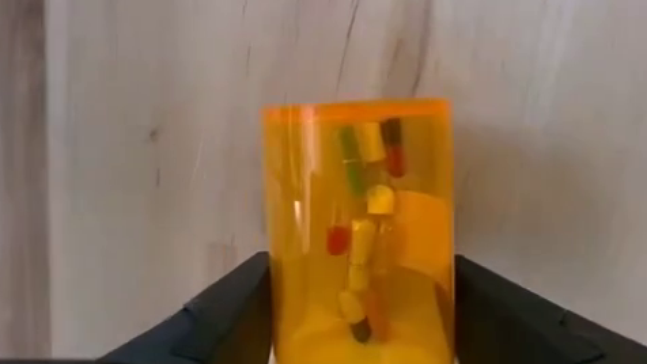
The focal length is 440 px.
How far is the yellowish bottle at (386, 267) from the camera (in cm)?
9.1
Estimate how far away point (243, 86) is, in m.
0.12
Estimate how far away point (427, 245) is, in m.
0.09
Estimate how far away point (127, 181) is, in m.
0.12
